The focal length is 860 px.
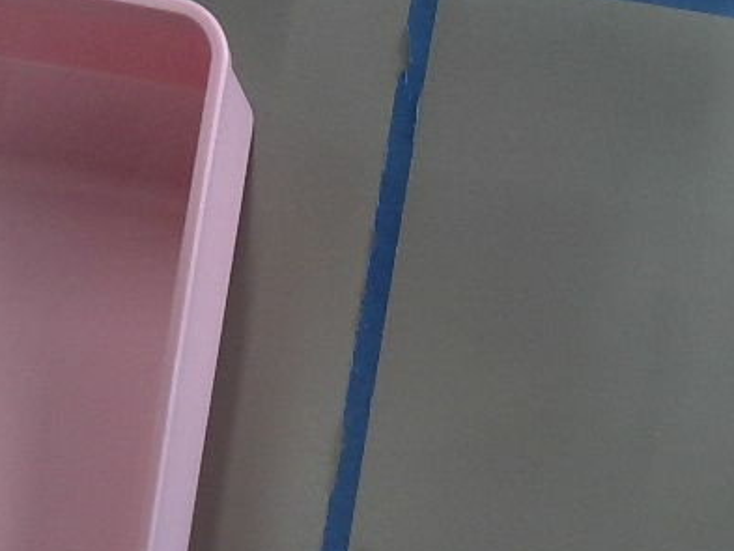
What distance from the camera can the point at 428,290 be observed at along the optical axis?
330 mm

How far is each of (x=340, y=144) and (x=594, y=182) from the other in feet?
0.322

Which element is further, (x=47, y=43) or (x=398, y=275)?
(x=398, y=275)

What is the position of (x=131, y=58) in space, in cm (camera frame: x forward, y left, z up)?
(29.3, 8.0, 7.3)

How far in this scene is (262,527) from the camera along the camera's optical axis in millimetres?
338

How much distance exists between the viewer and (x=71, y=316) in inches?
13.09

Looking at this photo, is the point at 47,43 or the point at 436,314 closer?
the point at 47,43

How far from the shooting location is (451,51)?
0.323m

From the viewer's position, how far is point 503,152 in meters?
0.325

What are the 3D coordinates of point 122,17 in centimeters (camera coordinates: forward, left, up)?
(24.1, 6.8, 7.2)

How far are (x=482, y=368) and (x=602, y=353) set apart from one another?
46 millimetres

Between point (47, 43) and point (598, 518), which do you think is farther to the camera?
point (598, 518)

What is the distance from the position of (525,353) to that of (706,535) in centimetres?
9.9

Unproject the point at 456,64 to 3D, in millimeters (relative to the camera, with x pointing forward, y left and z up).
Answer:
(324, -34, 80)

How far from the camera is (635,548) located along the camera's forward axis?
1.096ft

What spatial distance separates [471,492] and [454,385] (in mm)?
41

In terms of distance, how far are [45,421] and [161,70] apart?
5.49 inches

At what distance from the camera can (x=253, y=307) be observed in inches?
13.08

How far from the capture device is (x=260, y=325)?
333 millimetres

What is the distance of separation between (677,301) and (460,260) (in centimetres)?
8.5

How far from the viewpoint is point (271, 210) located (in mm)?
329
